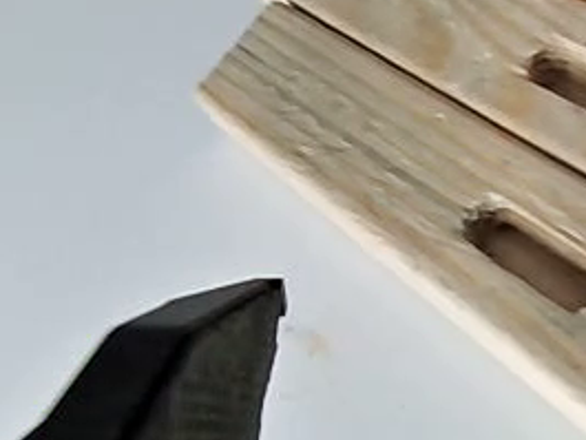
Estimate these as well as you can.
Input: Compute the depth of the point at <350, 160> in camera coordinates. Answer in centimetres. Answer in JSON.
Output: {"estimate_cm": 16.6}
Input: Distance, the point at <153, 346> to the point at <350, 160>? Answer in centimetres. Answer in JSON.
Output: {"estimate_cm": 9.9}
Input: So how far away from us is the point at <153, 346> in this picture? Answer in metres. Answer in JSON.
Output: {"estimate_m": 0.076}
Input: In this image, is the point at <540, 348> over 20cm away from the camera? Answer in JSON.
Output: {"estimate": false}
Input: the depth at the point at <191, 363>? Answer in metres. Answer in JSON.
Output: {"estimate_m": 0.075}
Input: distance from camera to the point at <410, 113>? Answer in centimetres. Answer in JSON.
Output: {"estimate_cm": 16.3}
